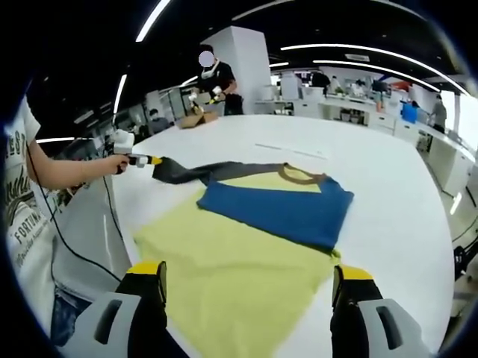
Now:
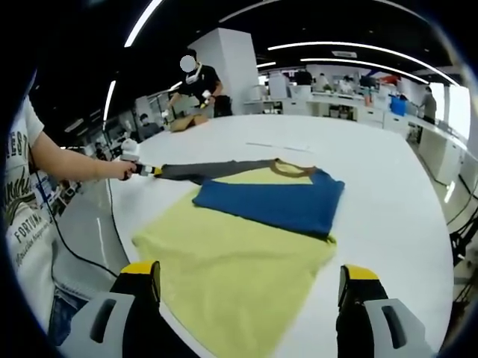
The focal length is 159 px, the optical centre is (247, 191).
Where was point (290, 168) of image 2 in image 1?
[298, 174]
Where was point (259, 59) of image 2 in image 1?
[272, 58]
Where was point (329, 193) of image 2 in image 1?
[337, 204]
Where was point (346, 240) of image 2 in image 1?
[351, 255]
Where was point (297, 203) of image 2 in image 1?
[304, 213]
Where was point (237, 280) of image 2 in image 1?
[235, 291]
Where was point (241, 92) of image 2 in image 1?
[253, 91]
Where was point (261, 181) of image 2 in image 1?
[268, 186]
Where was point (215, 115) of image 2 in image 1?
[225, 113]
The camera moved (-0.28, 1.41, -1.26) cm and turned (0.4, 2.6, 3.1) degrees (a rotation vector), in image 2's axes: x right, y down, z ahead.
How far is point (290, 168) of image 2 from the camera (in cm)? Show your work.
Same point in image 1: (298, 174)
Lens distortion: small
Corrected for the turn = (298, 174) rotated by (-0.4, -2.6, -3.1) degrees = (289, 173)
Shift in y = 173 - 168 = 5 px, too small to triangulate
Depth ≈ 41.8 cm
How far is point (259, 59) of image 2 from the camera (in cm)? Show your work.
Same point in image 1: (272, 58)
Lens distortion: too large to triangulate
Depth ≈ 433.4 cm
